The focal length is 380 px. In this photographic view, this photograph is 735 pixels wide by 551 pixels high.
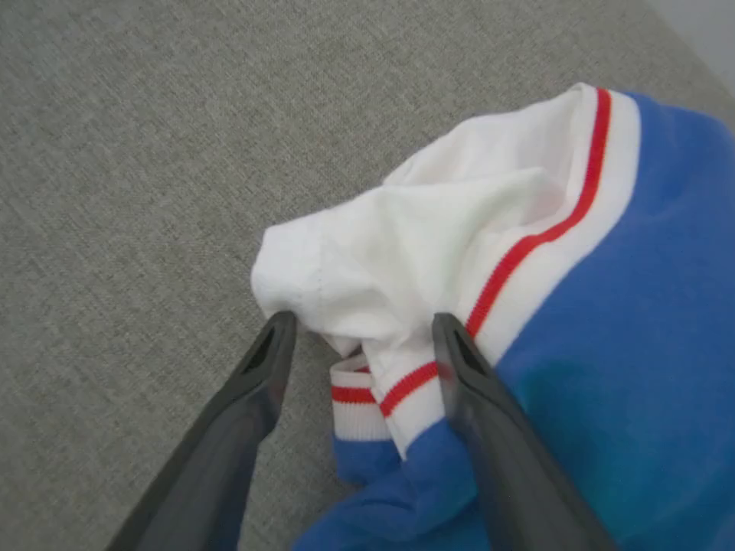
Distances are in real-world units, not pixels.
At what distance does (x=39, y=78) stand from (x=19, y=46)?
0.053ft

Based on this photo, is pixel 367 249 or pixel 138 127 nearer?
pixel 367 249

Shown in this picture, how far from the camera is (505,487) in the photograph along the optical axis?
0.205 ft

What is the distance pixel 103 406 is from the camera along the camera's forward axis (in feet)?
0.347

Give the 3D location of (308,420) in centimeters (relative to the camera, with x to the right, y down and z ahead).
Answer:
(-1.7, 4.2, 10.8)

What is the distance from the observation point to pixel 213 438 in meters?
0.066

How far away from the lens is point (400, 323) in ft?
0.322

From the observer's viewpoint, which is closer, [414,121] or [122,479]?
[122,479]

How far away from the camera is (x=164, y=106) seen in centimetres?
12.8

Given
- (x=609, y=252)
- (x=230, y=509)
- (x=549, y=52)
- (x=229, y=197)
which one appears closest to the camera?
(x=230, y=509)

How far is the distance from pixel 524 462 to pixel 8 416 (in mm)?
139

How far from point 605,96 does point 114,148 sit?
0.493ft

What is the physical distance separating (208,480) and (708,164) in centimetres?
14.1

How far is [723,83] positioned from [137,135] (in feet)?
0.836

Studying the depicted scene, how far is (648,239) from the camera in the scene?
0.094m

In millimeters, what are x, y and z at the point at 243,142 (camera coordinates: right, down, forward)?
(-40, -44, 127)

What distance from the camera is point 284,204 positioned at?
0.404ft

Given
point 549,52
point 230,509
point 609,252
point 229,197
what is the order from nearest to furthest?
1. point 230,509
2. point 609,252
3. point 229,197
4. point 549,52

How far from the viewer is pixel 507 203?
0.102 metres

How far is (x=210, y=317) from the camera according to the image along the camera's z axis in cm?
11.2

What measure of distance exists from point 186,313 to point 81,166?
5.9 cm

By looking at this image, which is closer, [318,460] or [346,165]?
[318,460]

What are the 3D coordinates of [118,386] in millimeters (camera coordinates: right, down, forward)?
(-72, 32, 107)
